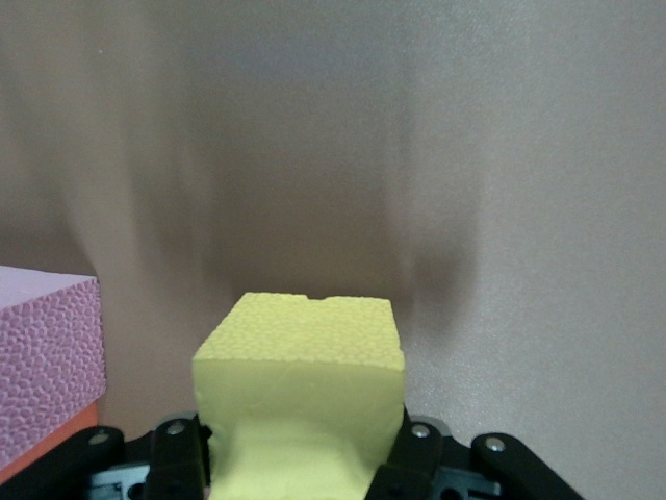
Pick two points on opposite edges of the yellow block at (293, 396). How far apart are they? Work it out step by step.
Actual span ≈ 5.8 cm
Edges: (196, 396), (403, 396)
Span in pixels = 403 - 196 = 207 px
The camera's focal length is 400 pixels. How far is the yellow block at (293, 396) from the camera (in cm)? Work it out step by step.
Distance from the camera = focal length * actual span / span in pixels = 400 * 5.8 / 207 = 11.2 cm
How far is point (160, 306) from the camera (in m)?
0.19
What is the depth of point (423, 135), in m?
0.15
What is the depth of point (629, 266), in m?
0.15
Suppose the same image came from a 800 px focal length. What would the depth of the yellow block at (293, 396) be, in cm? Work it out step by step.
Distance from the camera = focal length * actual span / span in pixels = 800 * 5.8 / 207 = 22.4 cm
